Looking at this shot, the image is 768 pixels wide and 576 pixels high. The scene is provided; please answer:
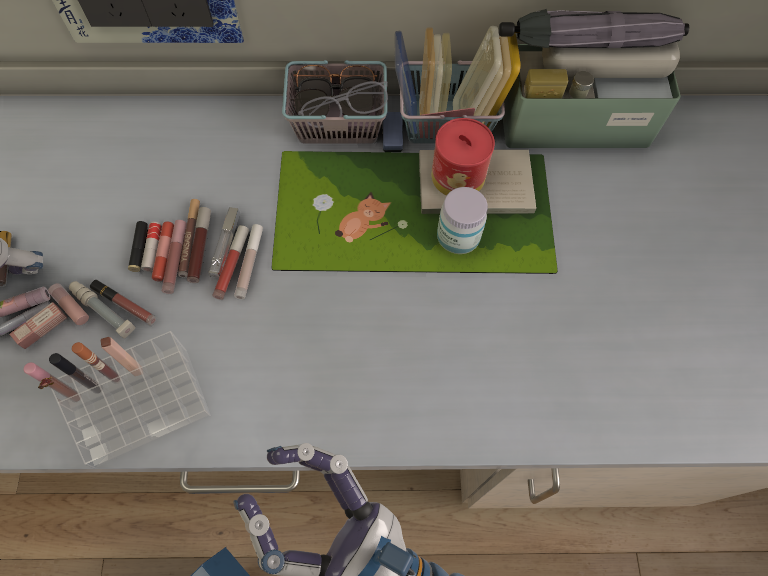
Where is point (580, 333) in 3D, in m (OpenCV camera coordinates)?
(0.263, 0.061, 0.854)

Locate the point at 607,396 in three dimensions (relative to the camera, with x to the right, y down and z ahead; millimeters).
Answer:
(287, 139, 818)

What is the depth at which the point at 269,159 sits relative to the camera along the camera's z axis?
0.97 metres

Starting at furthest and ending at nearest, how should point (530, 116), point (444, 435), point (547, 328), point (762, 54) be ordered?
point (762, 54) > point (530, 116) > point (547, 328) > point (444, 435)

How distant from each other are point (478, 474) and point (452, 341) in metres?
0.50

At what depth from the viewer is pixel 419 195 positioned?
37.04 inches

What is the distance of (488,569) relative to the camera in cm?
142.7

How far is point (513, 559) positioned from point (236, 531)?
2.071ft

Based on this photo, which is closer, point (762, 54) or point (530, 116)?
point (530, 116)

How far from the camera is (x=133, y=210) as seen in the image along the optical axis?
0.93 metres

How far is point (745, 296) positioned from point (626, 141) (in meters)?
0.28

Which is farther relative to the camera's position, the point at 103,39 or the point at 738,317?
the point at 103,39

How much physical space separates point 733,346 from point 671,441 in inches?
6.50

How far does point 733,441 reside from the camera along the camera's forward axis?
796 millimetres

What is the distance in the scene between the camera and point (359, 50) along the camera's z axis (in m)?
0.96

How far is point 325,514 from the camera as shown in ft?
4.83

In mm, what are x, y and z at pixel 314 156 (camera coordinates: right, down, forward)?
(-106, -200, 968)

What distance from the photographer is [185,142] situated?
98.0 centimetres

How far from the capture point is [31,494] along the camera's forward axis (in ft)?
4.87

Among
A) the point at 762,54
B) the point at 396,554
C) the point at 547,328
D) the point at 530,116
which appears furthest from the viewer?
the point at 762,54

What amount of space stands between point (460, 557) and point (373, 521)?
94.8 cm

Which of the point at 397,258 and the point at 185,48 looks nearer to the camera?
the point at 397,258

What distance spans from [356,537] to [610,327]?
463mm
